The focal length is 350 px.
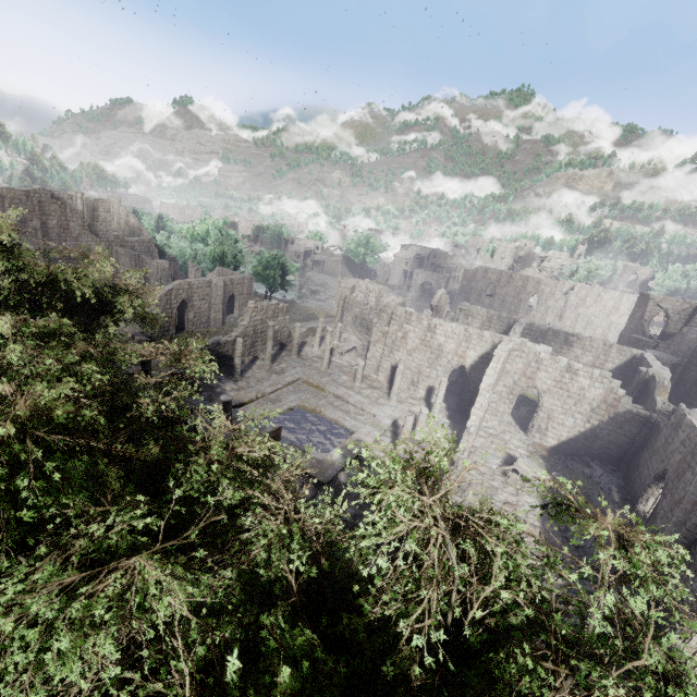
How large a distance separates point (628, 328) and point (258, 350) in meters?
40.0

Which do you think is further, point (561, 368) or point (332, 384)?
point (332, 384)

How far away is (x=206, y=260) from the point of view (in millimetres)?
54500

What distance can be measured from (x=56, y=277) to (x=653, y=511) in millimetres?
27594

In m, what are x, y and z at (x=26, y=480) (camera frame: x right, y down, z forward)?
(-3.48, 1.43, 3.77)

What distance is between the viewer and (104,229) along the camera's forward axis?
54938 mm

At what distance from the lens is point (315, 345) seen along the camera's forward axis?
35500 mm

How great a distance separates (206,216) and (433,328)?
49.3 meters

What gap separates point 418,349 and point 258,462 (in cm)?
2298

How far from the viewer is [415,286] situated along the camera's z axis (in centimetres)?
7975

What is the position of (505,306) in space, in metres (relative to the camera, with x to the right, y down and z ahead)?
(31.55, -8.41, 69.88)

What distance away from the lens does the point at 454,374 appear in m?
35.9

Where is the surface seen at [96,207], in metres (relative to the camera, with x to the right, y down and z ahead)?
(-38.43, -21.50, 53.12)

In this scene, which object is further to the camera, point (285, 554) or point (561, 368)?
point (561, 368)

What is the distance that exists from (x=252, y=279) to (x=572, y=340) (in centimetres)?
3599

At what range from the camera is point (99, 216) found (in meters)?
53.9

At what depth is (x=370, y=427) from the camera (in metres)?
23.3

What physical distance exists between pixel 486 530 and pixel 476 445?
21.1 metres

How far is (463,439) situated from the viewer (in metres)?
22.6

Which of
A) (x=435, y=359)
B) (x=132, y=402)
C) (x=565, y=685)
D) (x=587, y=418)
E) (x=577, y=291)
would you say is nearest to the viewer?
(x=565, y=685)

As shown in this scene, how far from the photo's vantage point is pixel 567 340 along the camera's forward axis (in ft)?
104

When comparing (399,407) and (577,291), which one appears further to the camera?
(577,291)

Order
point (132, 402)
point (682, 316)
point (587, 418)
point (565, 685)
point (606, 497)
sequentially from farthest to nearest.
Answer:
point (682, 316), point (587, 418), point (606, 497), point (132, 402), point (565, 685)
